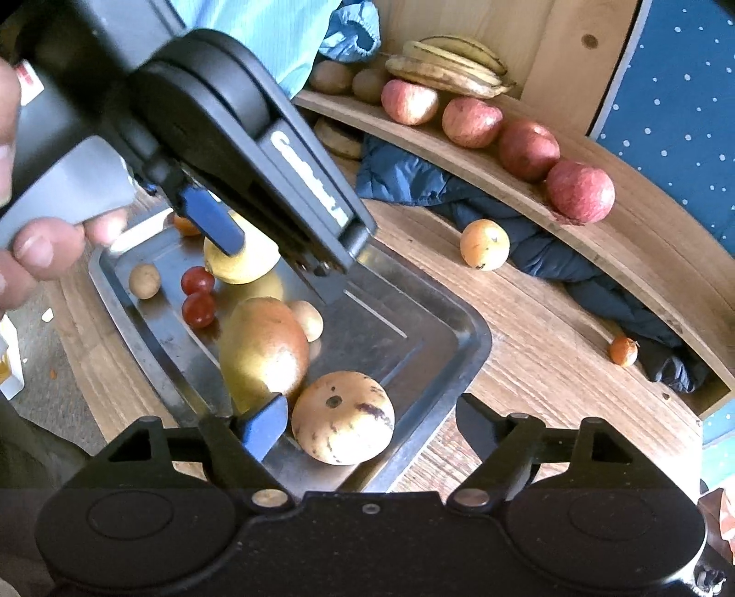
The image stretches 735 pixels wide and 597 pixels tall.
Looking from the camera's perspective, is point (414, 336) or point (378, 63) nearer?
point (414, 336)

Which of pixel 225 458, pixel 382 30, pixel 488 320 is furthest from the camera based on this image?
pixel 382 30

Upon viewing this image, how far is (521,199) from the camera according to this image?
267 millimetres

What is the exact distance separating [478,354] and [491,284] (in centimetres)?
9.1

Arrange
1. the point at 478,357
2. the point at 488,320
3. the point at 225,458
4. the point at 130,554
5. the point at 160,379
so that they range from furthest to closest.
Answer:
the point at 488,320 → the point at 478,357 → the point at 160,379 → the point at 225,458 → the point at 130,554

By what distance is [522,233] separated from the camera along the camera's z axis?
0.294 m

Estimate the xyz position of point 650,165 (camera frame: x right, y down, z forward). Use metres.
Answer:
(0.280, -0.149, 0.235)

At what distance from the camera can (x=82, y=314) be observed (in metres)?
0.198

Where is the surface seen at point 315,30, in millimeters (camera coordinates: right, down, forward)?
(-73, -351, 311)

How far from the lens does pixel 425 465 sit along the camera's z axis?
18.3cm

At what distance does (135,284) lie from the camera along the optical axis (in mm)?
208

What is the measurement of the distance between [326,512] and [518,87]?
1.347 ft

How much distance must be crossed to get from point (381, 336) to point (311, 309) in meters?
0.052

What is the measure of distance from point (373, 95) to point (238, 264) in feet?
0.931

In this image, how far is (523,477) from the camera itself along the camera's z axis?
64 millimetres

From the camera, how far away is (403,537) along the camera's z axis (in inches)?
1.79

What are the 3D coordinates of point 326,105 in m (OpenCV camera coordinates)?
(-0.056, -0.243, 0.344)

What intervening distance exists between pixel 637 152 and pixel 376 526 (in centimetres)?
38.3

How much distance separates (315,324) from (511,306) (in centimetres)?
16.6

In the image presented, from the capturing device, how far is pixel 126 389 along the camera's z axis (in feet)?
0.576

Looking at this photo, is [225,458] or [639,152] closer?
[225,458]

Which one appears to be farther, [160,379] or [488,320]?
[488,320]

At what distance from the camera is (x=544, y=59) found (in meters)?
0.252
